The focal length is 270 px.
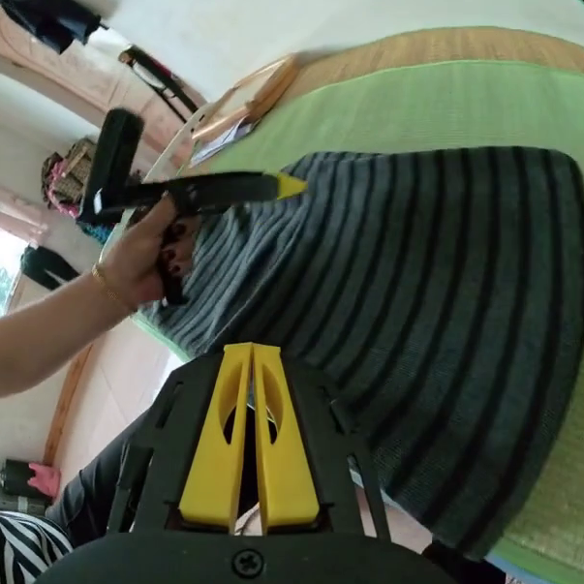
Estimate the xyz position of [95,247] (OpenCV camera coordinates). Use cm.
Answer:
(-236.5, -67.1, 284.7)

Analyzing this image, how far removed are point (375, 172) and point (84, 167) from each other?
2.704 m

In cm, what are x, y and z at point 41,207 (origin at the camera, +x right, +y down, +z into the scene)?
(-276.4, -116.9, 227.8)

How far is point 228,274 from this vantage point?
46.6 cm

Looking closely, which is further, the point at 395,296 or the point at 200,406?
the point at 395,296

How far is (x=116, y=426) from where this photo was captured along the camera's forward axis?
1.581m

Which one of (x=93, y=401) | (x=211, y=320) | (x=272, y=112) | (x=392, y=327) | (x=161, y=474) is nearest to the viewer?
(x=161, y=474)

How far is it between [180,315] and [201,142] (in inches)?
34.10

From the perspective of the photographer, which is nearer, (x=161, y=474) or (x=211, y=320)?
(x=161, y=474)

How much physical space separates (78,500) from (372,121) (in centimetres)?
81.5

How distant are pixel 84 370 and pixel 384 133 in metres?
3.643

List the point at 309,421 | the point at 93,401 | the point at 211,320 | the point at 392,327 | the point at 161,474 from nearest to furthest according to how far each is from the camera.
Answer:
1. the point at 161,474
2. the point at 309,421
3. the point at 392,327
4. the point at 211,320
5. the point at 93,401

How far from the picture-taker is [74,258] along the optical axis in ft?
8.731

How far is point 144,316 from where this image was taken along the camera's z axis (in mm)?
518

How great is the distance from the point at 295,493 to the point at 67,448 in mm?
3599

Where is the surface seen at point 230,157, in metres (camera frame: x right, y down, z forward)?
(-0.176, -0.430, 0.814)

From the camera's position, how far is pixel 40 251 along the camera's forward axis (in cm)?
231.7

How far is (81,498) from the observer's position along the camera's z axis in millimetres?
230

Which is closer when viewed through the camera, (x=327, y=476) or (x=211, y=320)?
(x=327, y=476)

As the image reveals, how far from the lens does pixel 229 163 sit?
0.797 m

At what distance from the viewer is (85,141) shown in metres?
1.923

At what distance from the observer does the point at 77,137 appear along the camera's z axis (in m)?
1.935

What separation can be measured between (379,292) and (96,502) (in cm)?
44.1
